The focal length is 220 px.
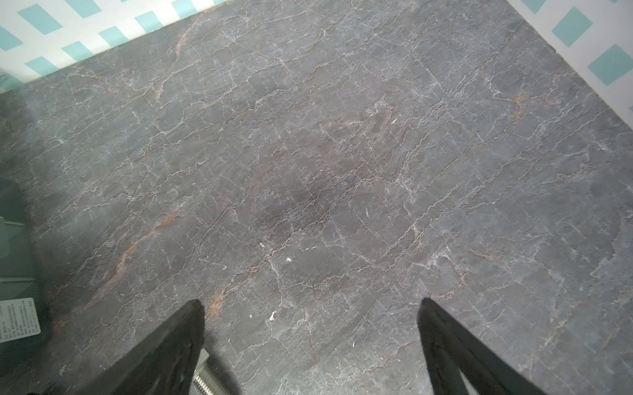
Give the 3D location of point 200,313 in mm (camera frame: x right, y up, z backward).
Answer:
(-47, -50, -94)

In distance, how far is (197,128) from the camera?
26.7 centimetres

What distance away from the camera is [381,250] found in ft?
0.669

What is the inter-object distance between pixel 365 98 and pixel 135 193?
0.280m

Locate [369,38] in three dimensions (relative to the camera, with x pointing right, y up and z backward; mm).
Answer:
(73, 177, -279)

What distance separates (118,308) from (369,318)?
0.782ft

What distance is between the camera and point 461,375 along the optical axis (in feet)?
0.262

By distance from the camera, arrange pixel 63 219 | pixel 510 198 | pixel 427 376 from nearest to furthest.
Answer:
pixel 427 376 → pixel 510 198 → pixel 63 219

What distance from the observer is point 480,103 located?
0.236 metres

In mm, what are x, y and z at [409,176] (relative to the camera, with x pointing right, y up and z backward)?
(99, 11, -222)

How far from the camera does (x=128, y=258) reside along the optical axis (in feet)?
0.752

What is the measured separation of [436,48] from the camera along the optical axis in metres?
0.263

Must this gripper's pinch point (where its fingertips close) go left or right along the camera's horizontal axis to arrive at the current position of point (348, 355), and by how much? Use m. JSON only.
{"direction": "right", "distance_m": 0.033}

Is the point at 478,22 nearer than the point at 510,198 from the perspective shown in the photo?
No

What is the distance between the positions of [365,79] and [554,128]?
19.3 centimetres

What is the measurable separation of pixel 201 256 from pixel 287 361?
121mm

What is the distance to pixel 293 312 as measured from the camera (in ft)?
0.647

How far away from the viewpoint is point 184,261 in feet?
0.727

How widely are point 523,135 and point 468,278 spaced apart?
0.147 meters

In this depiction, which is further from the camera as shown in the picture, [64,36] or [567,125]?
[64,36]

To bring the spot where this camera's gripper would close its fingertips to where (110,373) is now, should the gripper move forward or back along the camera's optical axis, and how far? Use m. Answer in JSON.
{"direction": "back", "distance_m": 0.040}

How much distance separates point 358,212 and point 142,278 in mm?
224

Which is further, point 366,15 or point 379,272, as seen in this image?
point 366,15

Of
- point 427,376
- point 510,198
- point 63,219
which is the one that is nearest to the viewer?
point 427,376

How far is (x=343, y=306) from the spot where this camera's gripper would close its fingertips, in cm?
11.4

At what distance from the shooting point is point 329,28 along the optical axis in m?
0.291

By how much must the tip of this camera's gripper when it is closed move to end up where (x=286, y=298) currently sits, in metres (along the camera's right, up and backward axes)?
(-0.021, -0.043, -0.107)
